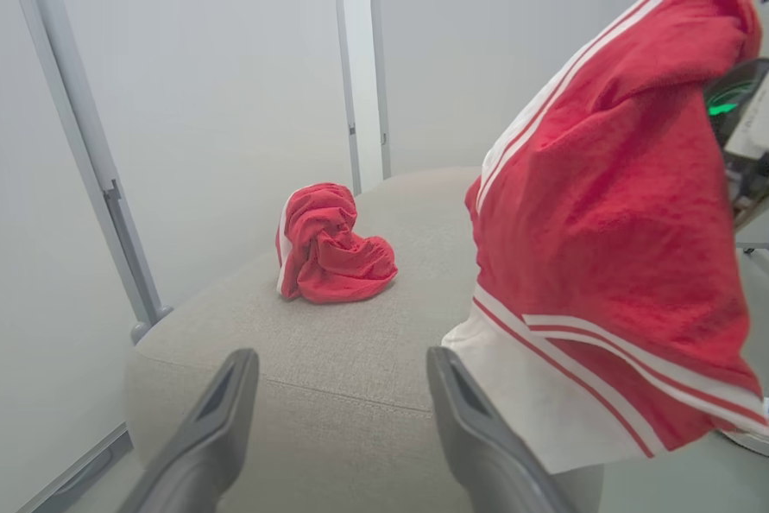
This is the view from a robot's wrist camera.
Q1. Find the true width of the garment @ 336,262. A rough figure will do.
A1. approx. 12 cm

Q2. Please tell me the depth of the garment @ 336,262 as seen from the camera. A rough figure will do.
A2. approx. 45 cm

